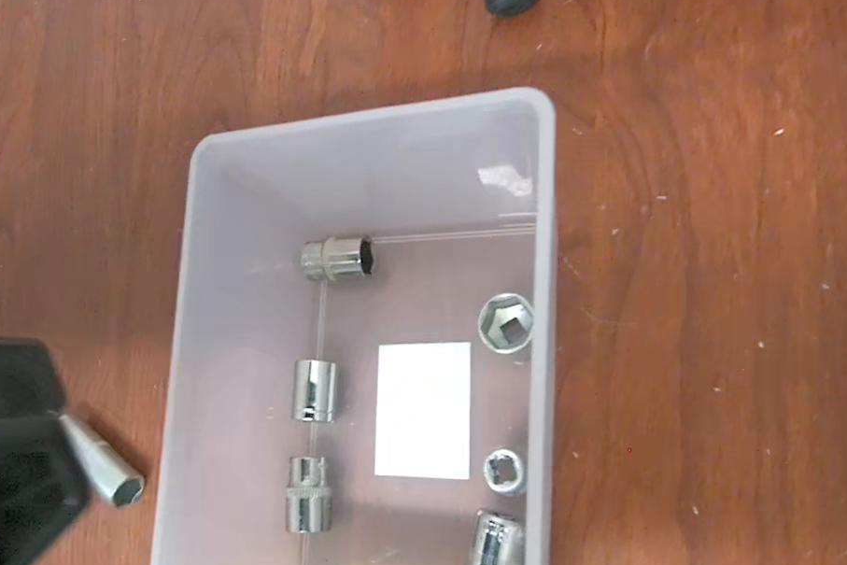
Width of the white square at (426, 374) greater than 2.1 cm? Yes.
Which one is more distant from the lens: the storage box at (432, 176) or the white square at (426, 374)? The more distant is the white square.
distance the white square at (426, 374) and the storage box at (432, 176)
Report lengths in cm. About 6.7 cm.
